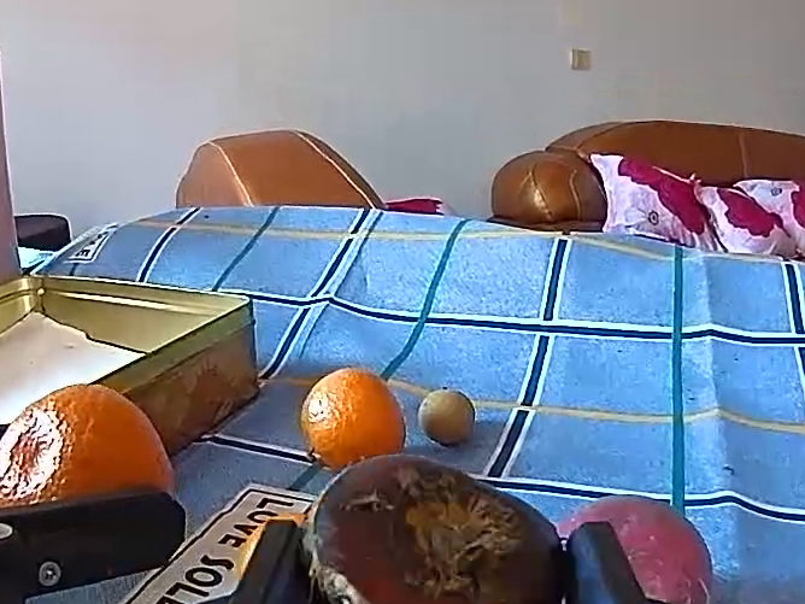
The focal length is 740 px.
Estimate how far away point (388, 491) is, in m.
0.11
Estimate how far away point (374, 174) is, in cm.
273.8
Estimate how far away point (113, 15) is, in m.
2.22
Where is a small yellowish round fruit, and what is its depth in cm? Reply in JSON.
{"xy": [447, 414], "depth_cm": 33.8}
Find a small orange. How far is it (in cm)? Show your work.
Location: (353, 420)
Edge pixels: (302, 430), (398, 401)
Size in the image = √((398 - 302)² + (430 - 401)²) = 100 px
Real size ≈ 4.1 cm
Distance from the camera = focal length · real size / size in the image = 740 · 4.1 / 100 = 30.3 cm
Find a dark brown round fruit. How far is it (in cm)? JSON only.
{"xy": [434, 576], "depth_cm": 10.1}
